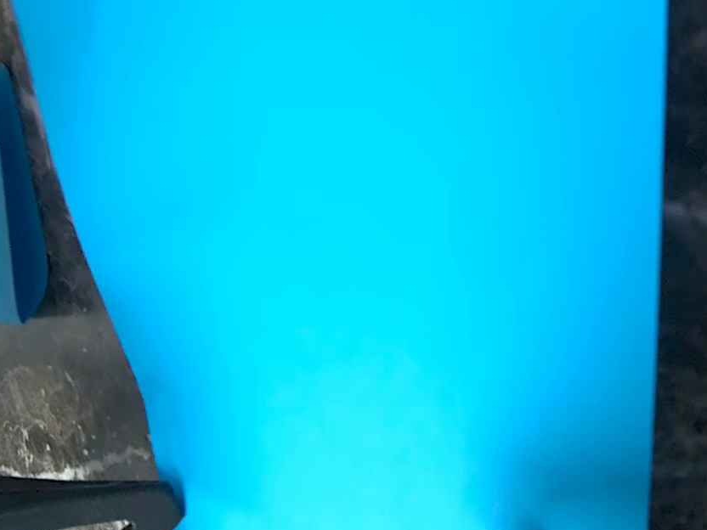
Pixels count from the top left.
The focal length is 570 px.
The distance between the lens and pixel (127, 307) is 8.9 in.
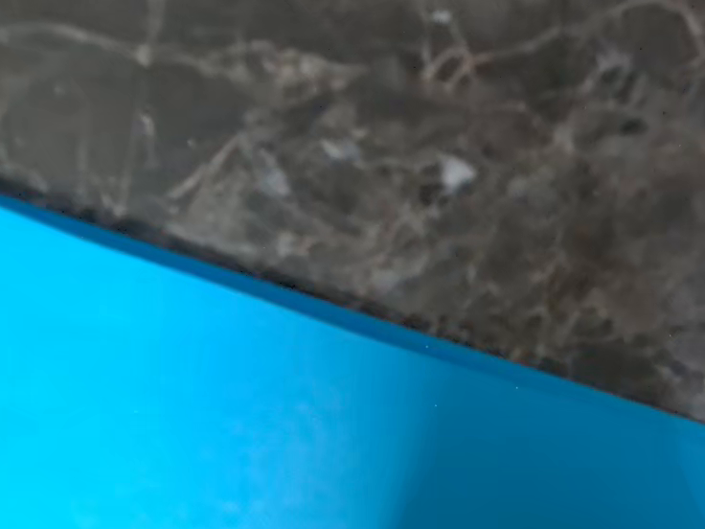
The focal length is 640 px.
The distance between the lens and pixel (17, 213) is 3.8 in.
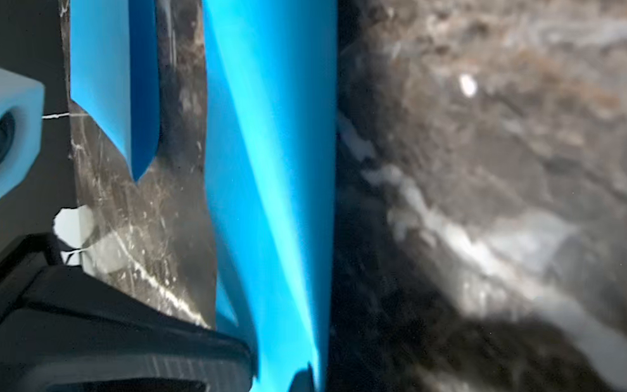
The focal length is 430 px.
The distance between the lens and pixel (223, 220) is 6.1 in.
